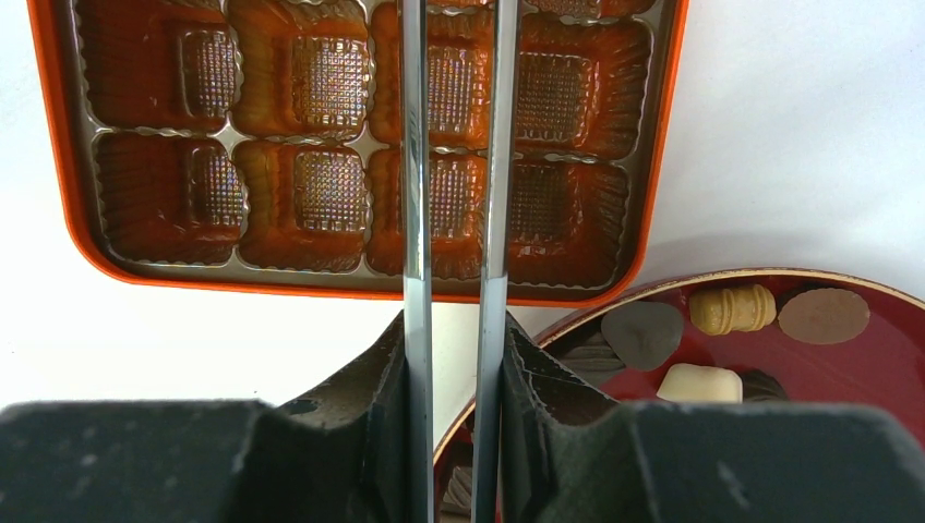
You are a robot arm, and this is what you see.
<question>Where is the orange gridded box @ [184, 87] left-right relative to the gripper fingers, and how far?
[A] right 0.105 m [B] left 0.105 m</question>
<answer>B</answer>
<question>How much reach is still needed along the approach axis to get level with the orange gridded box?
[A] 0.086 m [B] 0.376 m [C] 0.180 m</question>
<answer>A</answer>
